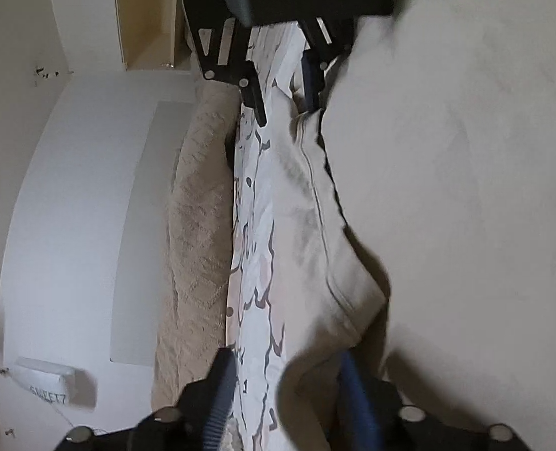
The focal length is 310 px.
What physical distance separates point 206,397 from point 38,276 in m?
1.256

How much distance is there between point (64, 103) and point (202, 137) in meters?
0.982

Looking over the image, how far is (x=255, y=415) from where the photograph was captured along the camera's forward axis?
38.7cm

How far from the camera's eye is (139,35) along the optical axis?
127.7cm

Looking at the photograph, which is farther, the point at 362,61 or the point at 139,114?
the point at 139,114

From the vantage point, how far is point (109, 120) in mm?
1242

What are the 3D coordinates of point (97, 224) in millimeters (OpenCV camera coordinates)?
(-711, -30, 1066)

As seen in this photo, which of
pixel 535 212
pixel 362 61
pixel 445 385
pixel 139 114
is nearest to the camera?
pixel 535 212

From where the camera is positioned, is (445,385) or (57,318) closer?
(445,385)

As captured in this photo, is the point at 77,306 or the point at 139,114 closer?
the point at 77,306

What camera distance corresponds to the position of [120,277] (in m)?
1.015

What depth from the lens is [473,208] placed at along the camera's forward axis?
86mm

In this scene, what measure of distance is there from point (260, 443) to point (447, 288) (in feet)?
1.219

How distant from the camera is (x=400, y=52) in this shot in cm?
13.2

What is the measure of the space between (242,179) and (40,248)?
90.1 cm

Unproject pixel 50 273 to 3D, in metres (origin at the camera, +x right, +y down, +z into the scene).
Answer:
(-0.893, 0.147, 0.946)

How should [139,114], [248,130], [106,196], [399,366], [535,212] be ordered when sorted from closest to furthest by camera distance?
[535,212]
[399,366]
[248,130]
[106,196]
[139,114]

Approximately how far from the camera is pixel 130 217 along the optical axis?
1103 mm

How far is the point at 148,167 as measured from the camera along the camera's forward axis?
3.914ft

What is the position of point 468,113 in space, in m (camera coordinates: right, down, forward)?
(0.066, -0.043, 0.088)

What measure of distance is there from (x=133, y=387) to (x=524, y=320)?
45.16 inches

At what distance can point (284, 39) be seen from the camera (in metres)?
0.463

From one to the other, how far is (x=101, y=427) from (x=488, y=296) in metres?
1.228
